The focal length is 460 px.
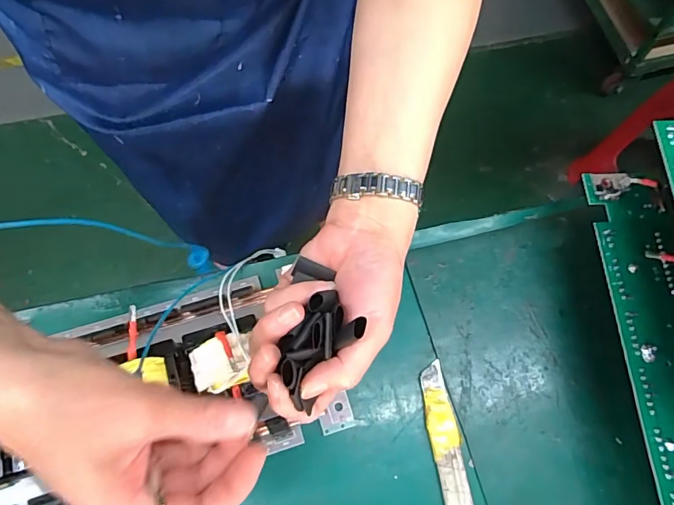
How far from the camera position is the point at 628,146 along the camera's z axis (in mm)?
1170

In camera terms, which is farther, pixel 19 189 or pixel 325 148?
pixel 19 189

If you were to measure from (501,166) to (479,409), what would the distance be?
4.117 feet

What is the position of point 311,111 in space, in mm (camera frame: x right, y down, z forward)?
(-34, -186, 621)

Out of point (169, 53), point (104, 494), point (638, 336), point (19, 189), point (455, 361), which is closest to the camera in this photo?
point (104, 494)

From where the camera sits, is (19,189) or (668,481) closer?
(668,481)

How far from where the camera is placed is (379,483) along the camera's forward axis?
1.090ft

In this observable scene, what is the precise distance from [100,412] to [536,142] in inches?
58.30

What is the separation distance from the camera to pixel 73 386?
19.2 cm

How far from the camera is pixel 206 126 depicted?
53.6cm

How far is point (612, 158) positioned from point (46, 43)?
1.257 meters

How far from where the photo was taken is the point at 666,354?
314mm

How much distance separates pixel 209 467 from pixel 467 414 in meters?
0.204

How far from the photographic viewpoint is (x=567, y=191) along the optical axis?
4.392 feet

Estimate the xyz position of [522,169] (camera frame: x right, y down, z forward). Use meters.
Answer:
(0.572, -0.254, 1.409)

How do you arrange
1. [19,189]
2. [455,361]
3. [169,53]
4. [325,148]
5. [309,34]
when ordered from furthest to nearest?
[19,189], [325,148], [309,34], [169,53], [455,361]

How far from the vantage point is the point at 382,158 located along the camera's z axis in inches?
11.33

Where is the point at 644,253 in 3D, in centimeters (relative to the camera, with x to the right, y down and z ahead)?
(23.0, 0.1, 33.7)

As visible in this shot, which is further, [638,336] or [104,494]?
[638,336]

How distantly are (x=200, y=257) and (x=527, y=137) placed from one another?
1.369 meters

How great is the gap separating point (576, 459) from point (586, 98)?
1.337 m

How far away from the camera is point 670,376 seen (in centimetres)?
31.2

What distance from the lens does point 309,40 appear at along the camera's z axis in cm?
53.1
